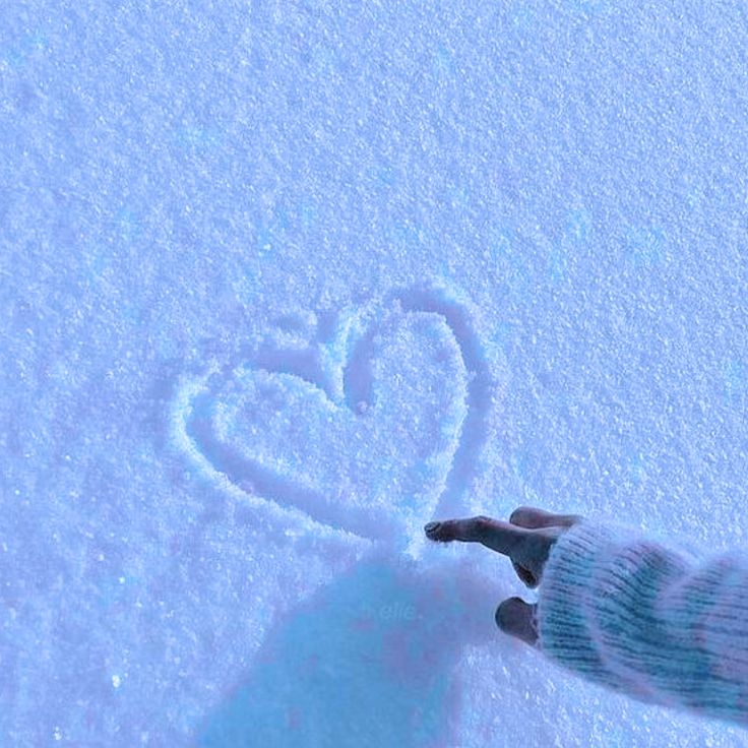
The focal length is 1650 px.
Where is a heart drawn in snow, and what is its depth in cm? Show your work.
Position in the image: (350, 417)
Edges: (185, 450), (493, 383)
Apparent span = √((493 − 185)² + (450 − 383)²) = 315 px
True span ≈ 23.8 cm
Distance = focal length × true span ÷ apparent span = 1650 × 23.8 ÷ 315 = 124.7 cm
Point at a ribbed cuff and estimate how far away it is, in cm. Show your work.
Position in the image: (573, 604)
Edges: (575, 524), (587, 679)
Apparent span = √((587 − 575)² + (679 − 524)²) = 155 px
True span ≈ 10.1 cm
Distance = focal length × true span ÷ apparent span = 1650 × 10.1 ÷ 155 = 107.5 cm
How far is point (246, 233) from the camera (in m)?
1.274
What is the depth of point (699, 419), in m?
1.300
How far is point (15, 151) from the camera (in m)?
1.255
